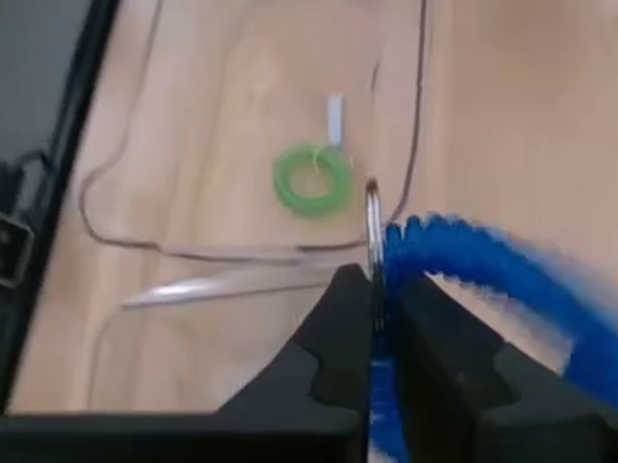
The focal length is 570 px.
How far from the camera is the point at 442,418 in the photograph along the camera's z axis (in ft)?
0.24

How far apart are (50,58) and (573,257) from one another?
1.61 metres

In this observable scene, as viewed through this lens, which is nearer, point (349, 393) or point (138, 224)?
point (349, 393)

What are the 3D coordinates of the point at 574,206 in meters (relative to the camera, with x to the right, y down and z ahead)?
(0.151, -0.014, 0.317)

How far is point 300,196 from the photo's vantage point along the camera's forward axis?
37.2 cm

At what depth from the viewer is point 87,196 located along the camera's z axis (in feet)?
1.41

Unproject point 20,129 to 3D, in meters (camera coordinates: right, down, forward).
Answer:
(-0.773, -0.275, 1.535)

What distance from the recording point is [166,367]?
0.36 m

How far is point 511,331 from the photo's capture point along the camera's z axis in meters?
0.31

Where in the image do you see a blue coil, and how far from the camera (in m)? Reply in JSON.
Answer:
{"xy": [525, 298], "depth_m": 0.099}

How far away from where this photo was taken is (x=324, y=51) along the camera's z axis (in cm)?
40.2

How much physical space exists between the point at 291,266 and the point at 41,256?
0.626 ft

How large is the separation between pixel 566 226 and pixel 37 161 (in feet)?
1.25

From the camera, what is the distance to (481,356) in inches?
2.75

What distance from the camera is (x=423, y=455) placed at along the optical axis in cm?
8.5

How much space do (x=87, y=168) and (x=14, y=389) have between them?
164mm

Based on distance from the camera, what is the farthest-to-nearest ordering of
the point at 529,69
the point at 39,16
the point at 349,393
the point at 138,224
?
the point at 39,16
the point at 138,224
the point at 529,69
the point at 349,393

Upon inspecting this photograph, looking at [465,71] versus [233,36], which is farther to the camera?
[233,36]
